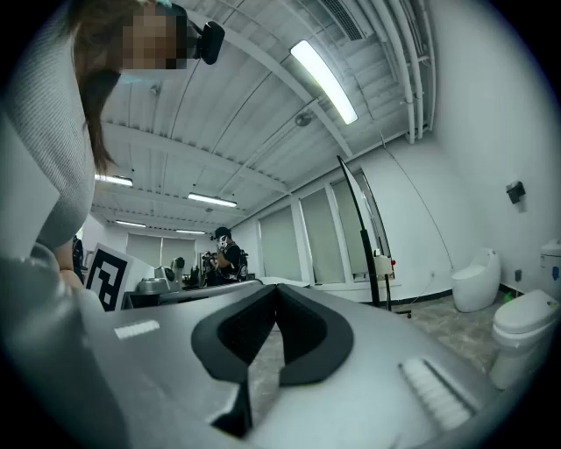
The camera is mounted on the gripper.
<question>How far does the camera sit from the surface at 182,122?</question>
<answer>122 cm.</answer>
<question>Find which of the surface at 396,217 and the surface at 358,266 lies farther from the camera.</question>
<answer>The surface at 358,266 is further away.</answer>
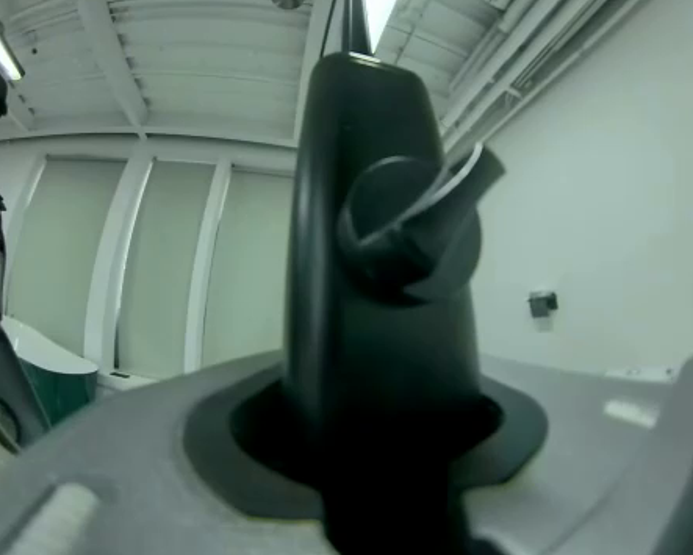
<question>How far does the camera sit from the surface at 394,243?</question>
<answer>6 cm.</answer>
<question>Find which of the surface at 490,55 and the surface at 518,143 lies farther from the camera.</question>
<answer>The surface at 518,143 is further away.</answer>
